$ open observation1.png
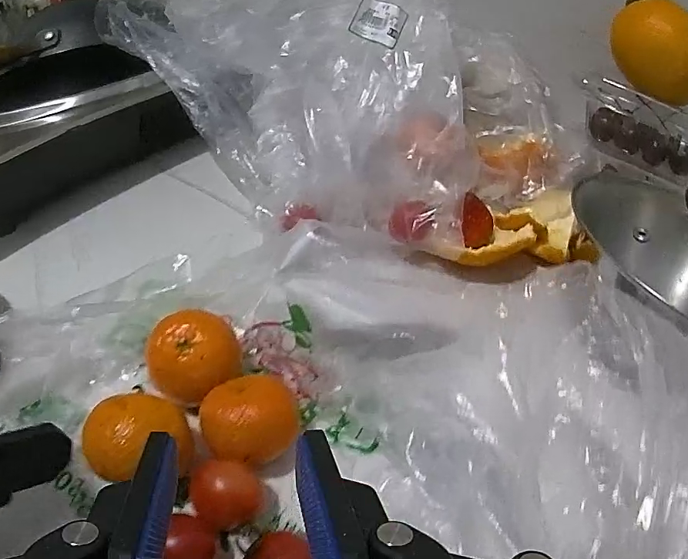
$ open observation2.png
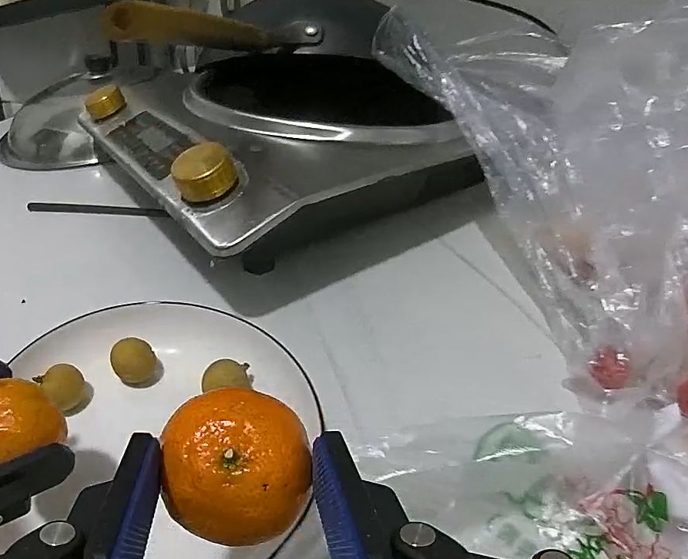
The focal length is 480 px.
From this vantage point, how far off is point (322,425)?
208 mm.
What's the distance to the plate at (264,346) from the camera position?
246 mm.
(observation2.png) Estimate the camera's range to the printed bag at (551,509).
209 mm.
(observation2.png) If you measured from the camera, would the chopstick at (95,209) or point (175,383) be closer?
Point (175,383).
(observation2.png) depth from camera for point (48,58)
936 mm.
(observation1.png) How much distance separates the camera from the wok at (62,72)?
392 mm.
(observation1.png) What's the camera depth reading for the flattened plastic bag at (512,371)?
137 mm.
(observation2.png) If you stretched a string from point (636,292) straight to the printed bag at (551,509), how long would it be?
144 mm.
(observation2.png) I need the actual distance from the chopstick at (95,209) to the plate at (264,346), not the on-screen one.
254 mm.
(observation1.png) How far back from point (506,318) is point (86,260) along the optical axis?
160 mm.
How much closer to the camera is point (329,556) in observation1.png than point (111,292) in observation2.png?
233 mm.
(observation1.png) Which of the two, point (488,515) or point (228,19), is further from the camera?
Point (228,19).
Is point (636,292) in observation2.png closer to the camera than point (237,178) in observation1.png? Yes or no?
Yes.
